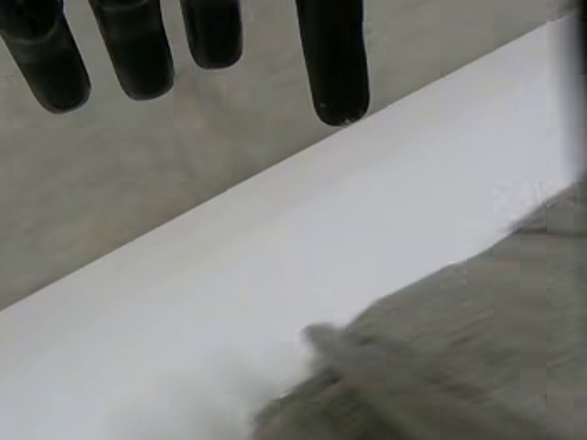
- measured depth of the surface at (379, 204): 43.2 centimetres
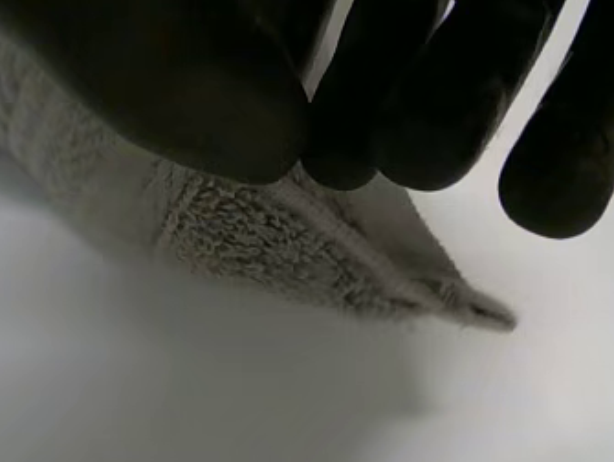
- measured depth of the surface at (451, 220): 21.2 centimetres
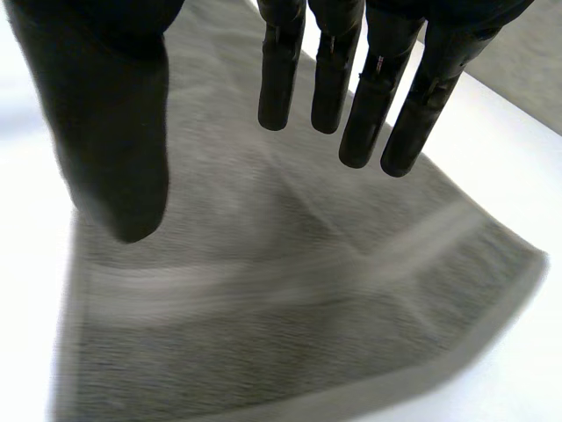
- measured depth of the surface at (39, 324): 17.7 centimetres
